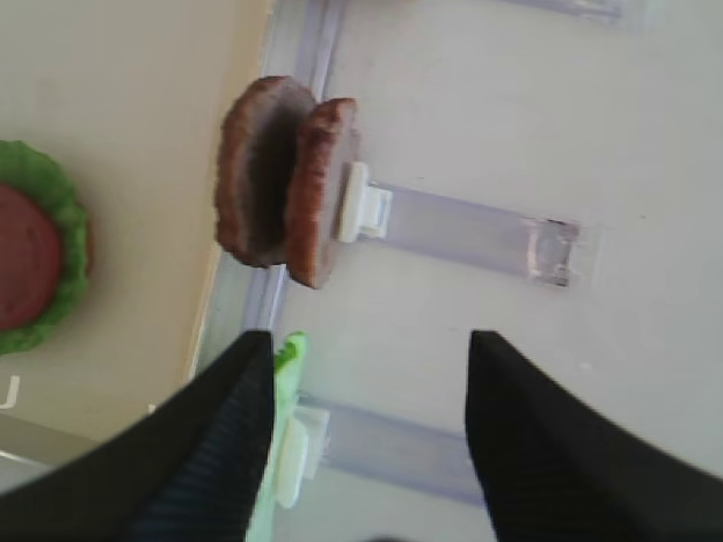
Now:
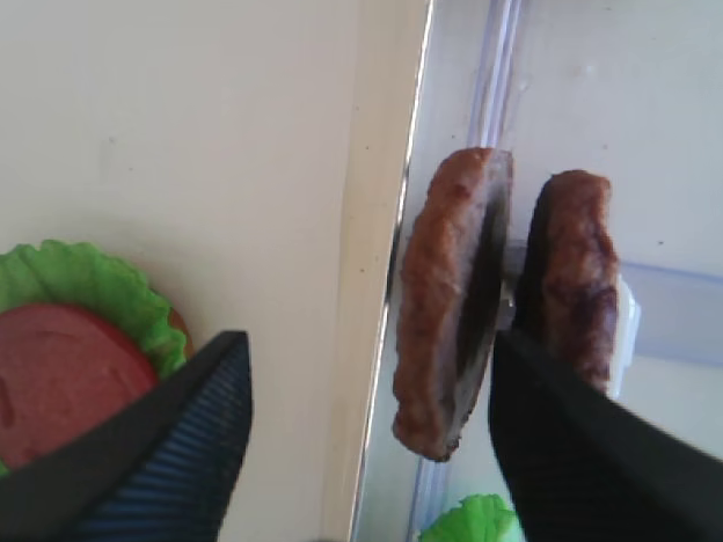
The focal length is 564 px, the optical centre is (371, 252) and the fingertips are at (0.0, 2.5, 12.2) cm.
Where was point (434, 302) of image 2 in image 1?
[234, 137]
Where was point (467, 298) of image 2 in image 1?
[259, 144]
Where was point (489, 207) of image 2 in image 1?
[280, 102]
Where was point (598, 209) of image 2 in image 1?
[337, 104]
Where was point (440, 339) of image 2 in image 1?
[237, 158]
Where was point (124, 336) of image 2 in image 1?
[41, 209]
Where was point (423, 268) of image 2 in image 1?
[233, 121]
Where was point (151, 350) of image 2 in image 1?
[59, 221]
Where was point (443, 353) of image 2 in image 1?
[239, 168]
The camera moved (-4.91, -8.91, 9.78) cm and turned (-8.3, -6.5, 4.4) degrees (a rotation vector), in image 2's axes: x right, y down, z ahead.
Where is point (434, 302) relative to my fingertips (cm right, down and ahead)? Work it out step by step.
Same point in image 1: (234, 137)
Lens distortion: small
With the camera's turn undone = (234, 137) rotated by (8.3, 6.5, -4.4) degrees = (285, 61)
Parallax in y = 61 - 302 = -241 px
Pixels from centre = 61 - 252 = -191 px
Depth = (focal length * move down - pixels from centre * move ahead) / parallax = (564 * (-8.91) - (-191) * 9.78) / (-241) = (-5025.24 - (-1867.98)) / (-241) = -3157.26 / (-241) = 13.1 cm
Right of the camera = (x - centre x) * depth / focal length = (434 - 371) * 13.1 / 564 = 1.5 cm
Down from the camera = (y - centre y) * depth / focal length = (302 - 252) * 13.1 / 564 = 1.2 cm
Offset = (right, down, depth) - fingertips = (1.5, 1.2, 13.1) - (0.0, 2.5, 12.2) = (1.5, -1.3, 0.9) cm
Between the fingers? maybe
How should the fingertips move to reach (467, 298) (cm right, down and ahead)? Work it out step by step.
Same point in image 1: (259, 144)
Lens distortion: small
With the camera's turn undone = (259, 144) rotated by (8.3, 6.5, -4.4) degrees = (310, 66)
Parallax in y = 66 - 298 = -232 px
Pixels from centre = 66 - 252 = -186 px
Depth = (focal length * move down - pixels from centre * move ahead) / parallax = (564 * (-8.91) - (-186) * 9.78) / (-232) = (-5025.24 - (-1819.08)) / (-232) = -3206.16 / (-232) = 13.8 cm
Right of the camera = (x - centre x) * depth / focal length = (467 - 371) * 13.8 / 564 = 2.3 cm
Down from the camera = (y - centre y) * depth / focal length = (298 - 252) * 13.8 / 564 = 1.1 cm
Offset = (right, down, depth) - fingertips = (2.3, 1.1, 13.8) - (0.0, 2.5, 12.2) = (2.3, -1.4, 1.6) cm
Between the fingers? no
